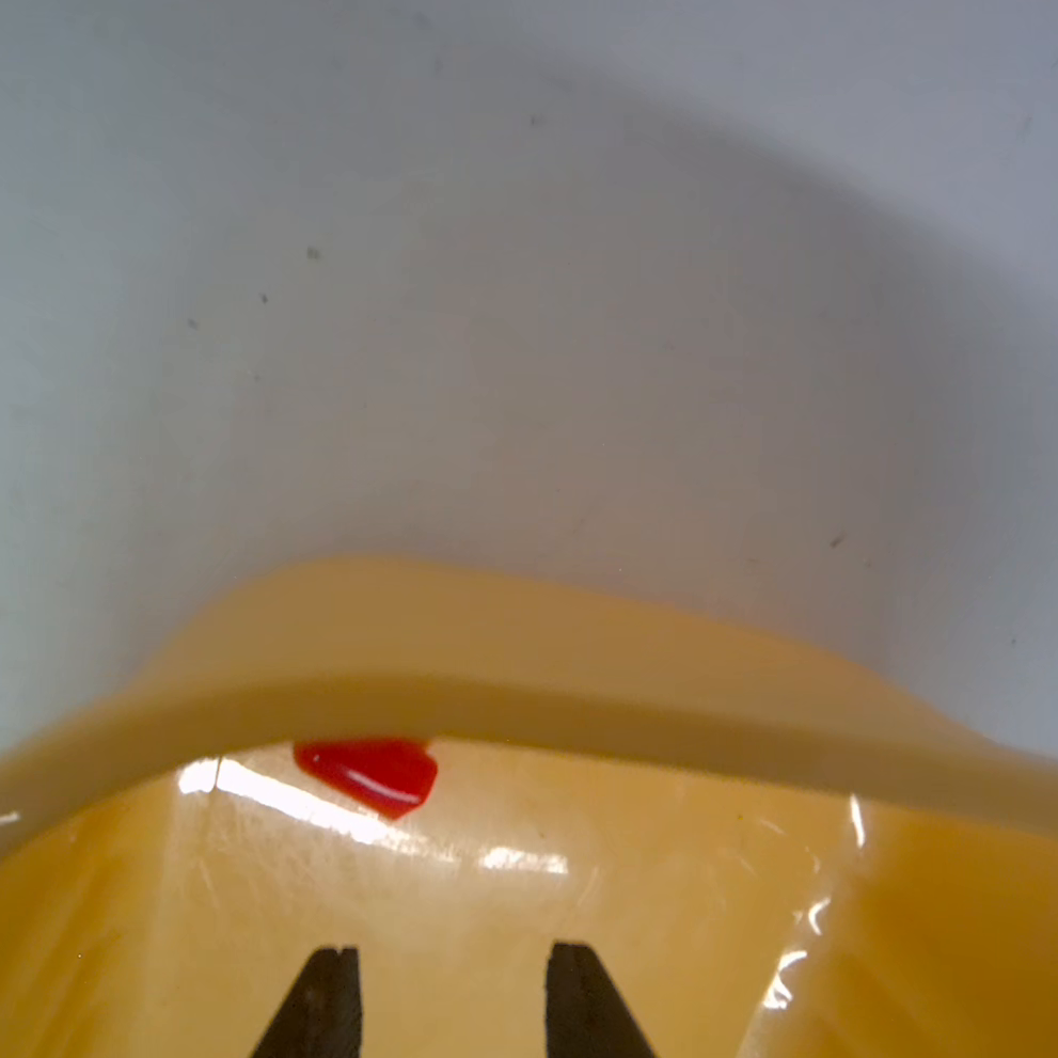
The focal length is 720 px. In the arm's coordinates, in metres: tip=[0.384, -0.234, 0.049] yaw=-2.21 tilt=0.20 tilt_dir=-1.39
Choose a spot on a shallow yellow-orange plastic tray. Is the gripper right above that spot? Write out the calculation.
Shallow yellow-orange plastic tray: at (993, 990)
Where the gripper would land: (430, 801)
Gap right in the picture: about 0.089 m
Gap up in the picture: about -0.020 m
Picture right, in the arm's axes = (cos(yaw), sin(yaw)) = (cos(-2.21), sin(-2.21)) = (-0.597, -0.803)
Picture up, in the arm's axes = (-sin(yaw), cos(yaw)) = (0.803, -0.597)
Move = gap right * picture right + gap up * picture up = 0.089 * (-0.597, -0.803) + (-0.020) * (0.803, -0.597) = (-0.069, -0.060) m
Target = tip + move = (0.384, -0.234) + (-0.069, -0.060) = (0.315, -0.294) m
Distance to move = sqrt((-0.069)^2 + (-0.060)^2) = 0.091 m
Lined up (within 0.02 m)? 0.091 >= 0.02, so no
